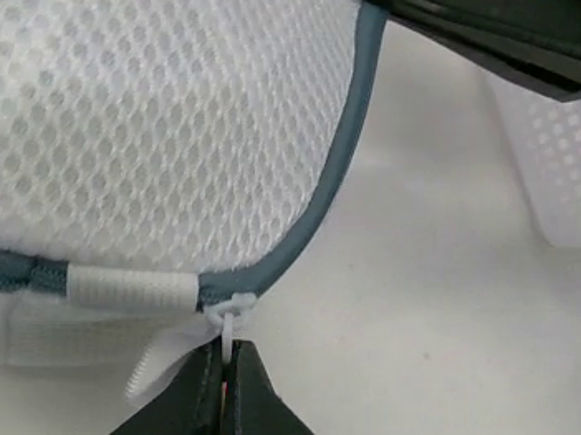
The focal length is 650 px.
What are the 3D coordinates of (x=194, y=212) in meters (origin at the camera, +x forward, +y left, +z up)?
(0.128, 0.019, 0.001)

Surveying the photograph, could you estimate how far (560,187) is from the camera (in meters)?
0.431

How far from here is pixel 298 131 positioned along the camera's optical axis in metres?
0.148

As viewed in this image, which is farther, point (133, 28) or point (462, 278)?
point (462, 278)

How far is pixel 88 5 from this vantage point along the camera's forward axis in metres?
0.122

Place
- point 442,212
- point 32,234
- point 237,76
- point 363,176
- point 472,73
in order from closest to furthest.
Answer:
point 32,234 → point 237,76 → point 363,176 → point 442,212 → point 472,73

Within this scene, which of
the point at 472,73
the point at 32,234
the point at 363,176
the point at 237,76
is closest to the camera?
the point at 32,234

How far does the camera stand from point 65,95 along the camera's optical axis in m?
0.117

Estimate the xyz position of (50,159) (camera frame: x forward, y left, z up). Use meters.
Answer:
(0.115, 0.043, 0.010)

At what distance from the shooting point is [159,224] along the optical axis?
124mm

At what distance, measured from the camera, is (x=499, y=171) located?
1.511ft

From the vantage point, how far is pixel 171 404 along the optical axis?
0.099 meters

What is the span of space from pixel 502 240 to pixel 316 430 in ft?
0.664

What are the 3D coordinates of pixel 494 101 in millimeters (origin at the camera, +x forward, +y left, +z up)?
(478, -145, 82)

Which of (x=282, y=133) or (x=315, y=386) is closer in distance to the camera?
(x=282, y=133)

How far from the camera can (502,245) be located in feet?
1.425

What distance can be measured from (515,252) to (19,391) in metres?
0.329

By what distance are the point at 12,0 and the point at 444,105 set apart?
36.8cm

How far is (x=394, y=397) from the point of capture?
34.0cm

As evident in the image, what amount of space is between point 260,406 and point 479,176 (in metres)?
0.375

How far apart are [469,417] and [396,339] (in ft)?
0.216

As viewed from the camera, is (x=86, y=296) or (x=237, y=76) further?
(x=237, y=76)

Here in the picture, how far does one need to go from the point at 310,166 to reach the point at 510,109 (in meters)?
0.351
